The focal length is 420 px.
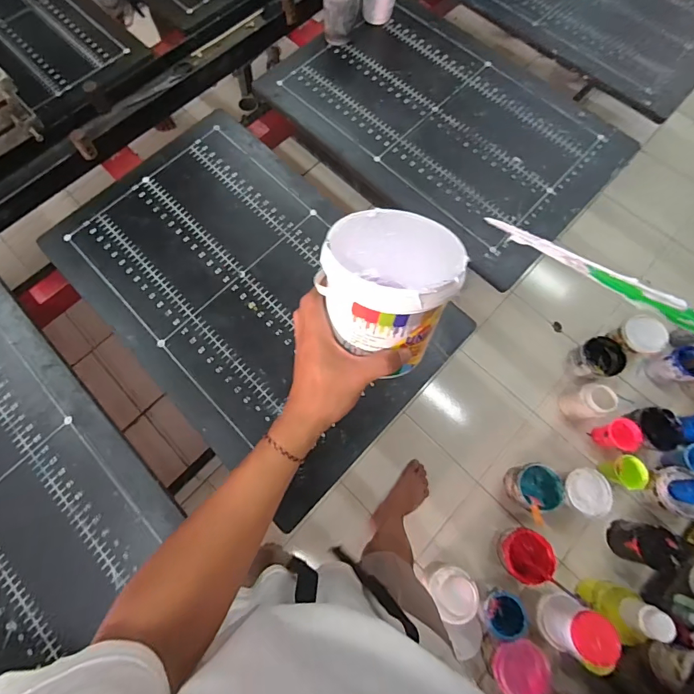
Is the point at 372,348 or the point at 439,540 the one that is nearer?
the point at 372,348

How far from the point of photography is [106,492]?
55.3 cm

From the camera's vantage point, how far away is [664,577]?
3.987 ft

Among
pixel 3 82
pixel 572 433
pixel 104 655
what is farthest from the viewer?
pixel 572 433

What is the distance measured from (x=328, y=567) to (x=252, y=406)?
0.751 ft

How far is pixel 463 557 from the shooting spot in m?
1.320

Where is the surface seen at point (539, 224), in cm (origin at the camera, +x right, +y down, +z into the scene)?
(30.7, -20.4, 69.6)

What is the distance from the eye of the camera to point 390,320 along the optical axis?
14.45 inches

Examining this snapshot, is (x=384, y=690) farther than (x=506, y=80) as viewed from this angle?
No

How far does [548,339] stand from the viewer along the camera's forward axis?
4.880 ft

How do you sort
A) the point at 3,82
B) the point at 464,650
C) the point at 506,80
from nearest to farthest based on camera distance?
the point at 3,82 < the point at 506,80 < the point at 464,650

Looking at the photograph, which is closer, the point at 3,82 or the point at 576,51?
the point at 3,82

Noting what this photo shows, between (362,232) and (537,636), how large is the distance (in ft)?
4.002

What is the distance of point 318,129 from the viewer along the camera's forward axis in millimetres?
720

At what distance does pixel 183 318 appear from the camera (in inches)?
24.21

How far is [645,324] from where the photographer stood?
4.577 ft

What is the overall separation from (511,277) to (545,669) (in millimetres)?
965

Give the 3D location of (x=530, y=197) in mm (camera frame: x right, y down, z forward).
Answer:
(302, -256, 712)

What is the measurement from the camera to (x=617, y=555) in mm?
1301

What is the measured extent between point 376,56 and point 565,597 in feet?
4.207

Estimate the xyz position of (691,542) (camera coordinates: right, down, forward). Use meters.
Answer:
(0.869, 0.481, 1.247)

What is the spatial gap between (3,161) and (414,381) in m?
0.744

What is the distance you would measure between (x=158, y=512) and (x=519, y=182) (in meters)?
0.743
